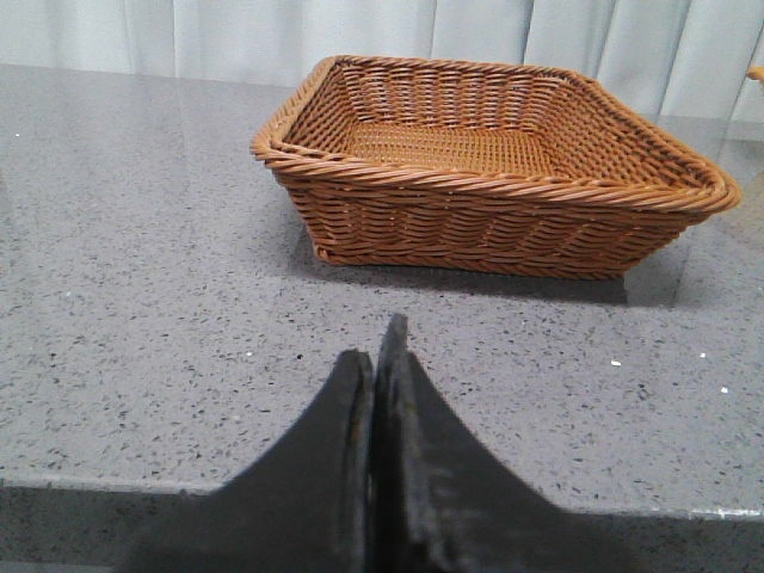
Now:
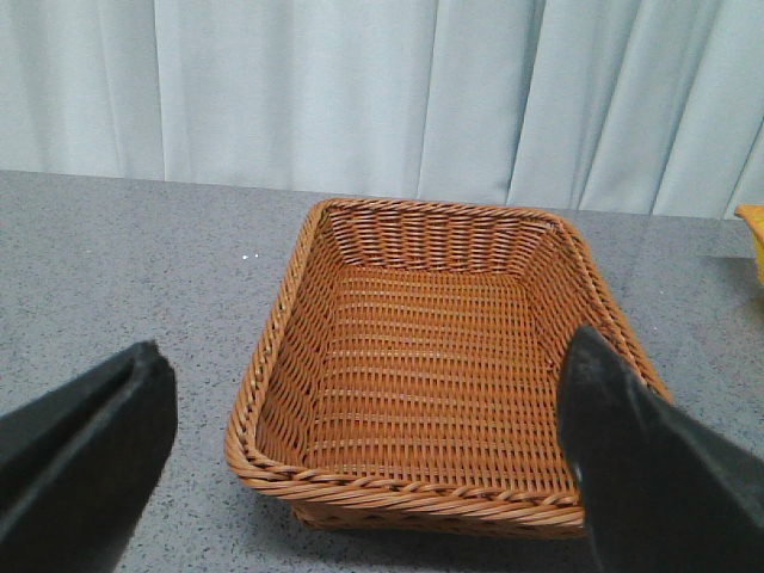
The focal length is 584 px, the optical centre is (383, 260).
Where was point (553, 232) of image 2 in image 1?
[566, 83]
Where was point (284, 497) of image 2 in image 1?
[310, 173]
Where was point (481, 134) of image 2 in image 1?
[491, 26]
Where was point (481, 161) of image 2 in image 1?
[490, 56]
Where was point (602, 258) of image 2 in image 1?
hidden
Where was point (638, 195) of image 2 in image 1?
[646, 95]
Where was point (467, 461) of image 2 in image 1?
hidden
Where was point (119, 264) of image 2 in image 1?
[133, 119]
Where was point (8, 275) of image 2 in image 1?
[23, 120]
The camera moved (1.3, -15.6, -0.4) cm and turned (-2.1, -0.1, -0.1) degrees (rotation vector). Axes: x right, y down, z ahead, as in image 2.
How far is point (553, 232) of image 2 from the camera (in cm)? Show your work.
Same point in image 1: (566, 83)
Lens distortion: small
With the camera's turn undone = (566, 83) rotated by (2.1, 0.1, 0.1) degrees = (570, 60)
Shift in y = 60 - 232 = -172 px
Pixels from centre = 60 - 260 = -200 px
Depth = (focal length * move down - pixels from centre * move ahead) / shift = (584 * (-15.6) - (-200) * (-0.4)) / (-172) = (-9110.4 - 80) / (-172) = -9190.4 / (-172) = 53.4 cm
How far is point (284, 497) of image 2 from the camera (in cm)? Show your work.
Same point in image 1: (310, 173)
Lens distortion: small
With the camera's turn undone = (310, 173) rotated by (2.1, 0.1, 0.1) degrees = (311, 151)
Shift in y = 151 - 497 = -346 px
Pixels from centre = 151 - 260 = -109 px
Depth = (focal length * move down - pixels from centre * move ahead) / shift = (584 * (-15.6) - (-109) * (-0.4)) / (-346) = (-9110.4 - 43.6) / (-346) = -9154 / (-346) = 26.5 cm
